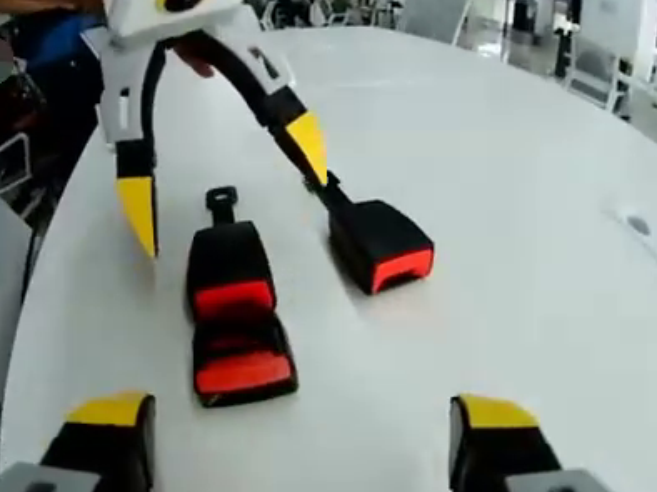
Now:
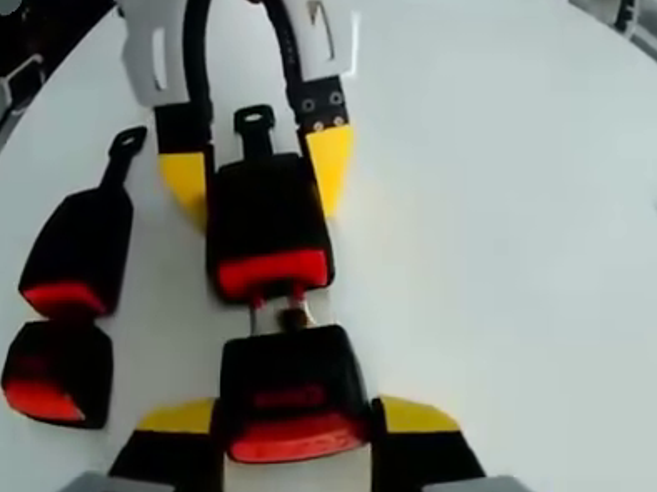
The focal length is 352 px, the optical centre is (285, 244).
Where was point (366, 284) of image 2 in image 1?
[444, 272]
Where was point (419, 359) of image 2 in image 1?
[489, 307]
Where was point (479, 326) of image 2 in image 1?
[514, 286]
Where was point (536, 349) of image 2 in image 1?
[551, 294]
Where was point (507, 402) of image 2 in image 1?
[546, 323]
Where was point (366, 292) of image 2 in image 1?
[446, 277]
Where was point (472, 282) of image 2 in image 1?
[502, 265]
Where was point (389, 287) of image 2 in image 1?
[457, 272]
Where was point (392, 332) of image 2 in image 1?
[469, 295]
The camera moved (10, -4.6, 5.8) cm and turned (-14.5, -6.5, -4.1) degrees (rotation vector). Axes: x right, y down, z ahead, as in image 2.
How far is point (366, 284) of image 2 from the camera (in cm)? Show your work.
Same point in image 1: (444, 272)
Lens distortion: too large to triangulate
Depth ~ 15.6 cm
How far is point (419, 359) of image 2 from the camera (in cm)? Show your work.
Same point in image 1: (489, 307)
Lens distortion: too large to triangulate
Depth ~ 13.3 cm
